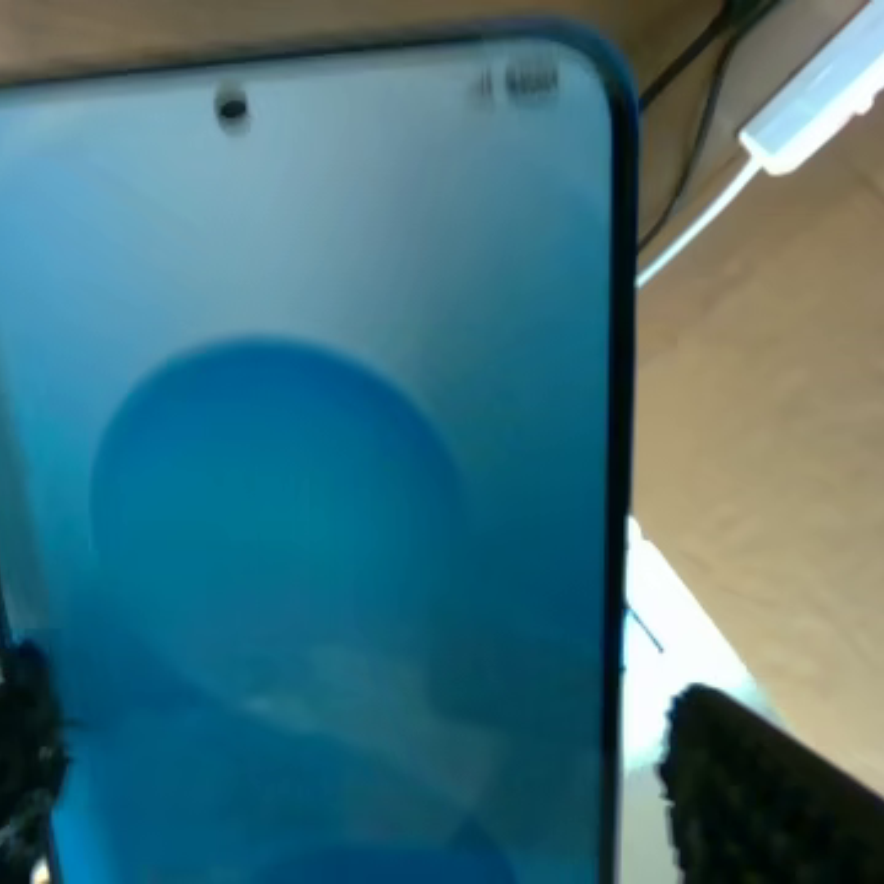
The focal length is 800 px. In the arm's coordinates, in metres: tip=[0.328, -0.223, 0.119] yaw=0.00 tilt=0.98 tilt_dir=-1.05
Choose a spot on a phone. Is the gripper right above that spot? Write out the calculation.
Phone: pixel (278, 254)
Going straight down, the gripper lands at: (361, 726)
Error right in the image ≈ 0.020 m (as if seen from straight overhead; perspective puts the point's pixel left of the landing spot)
Error up in the image ≈ 0.032 m
Image right, in the arm's axes = (cos(yaw), sin(yaw)) = (cos(0.00), sin(0.00)) = (1.000, 0.000)
Image up, in the arm's axes = (-sin(yaw), cos(yaw)) = (0.000, 1.000)
Move = error right × image right + error up × image up = 0.020 × (1.000, 0.000) + 0.032 × (0.000, 1.000) = (0.020, 0.032) m
New position = tip + move = (0.328, -0.223) + (0.020, 0.032) = (0.348, -0.191) m
Length of the move = √(0.020² + 0.032²) = 0.038 m
Lined up (within 0.02 m)? 0.038 ≥ 0.02, so no
